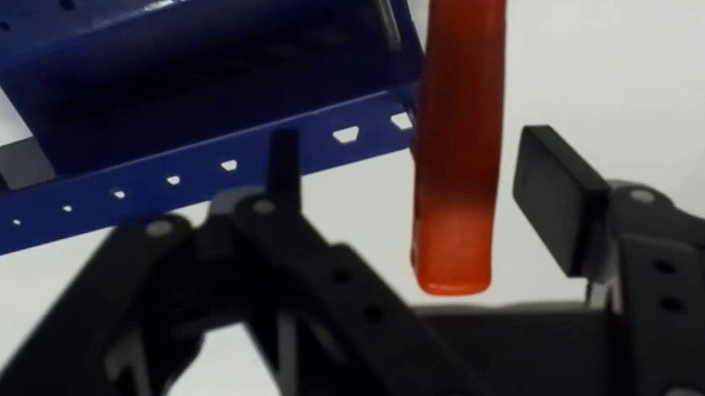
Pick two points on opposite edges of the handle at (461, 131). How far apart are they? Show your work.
Actual size ≈ 2.2 cm
Edge pixels: (415, 128), (501, 135)
Size in pixels = √((501 - 415)² + (135 - 128)²) = 86 px
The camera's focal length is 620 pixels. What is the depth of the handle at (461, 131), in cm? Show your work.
Distance = focal length × actual size / size in pixels = 620 × 2.2 / 86 = 15.9 cm
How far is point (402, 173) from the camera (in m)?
0.308
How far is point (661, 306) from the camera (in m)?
0.086
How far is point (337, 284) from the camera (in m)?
0.091
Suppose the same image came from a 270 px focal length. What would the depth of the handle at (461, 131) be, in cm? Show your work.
Distance = focal length × actual size / size in pixels = 270 × 2.2 / 86 = 6.9 cm
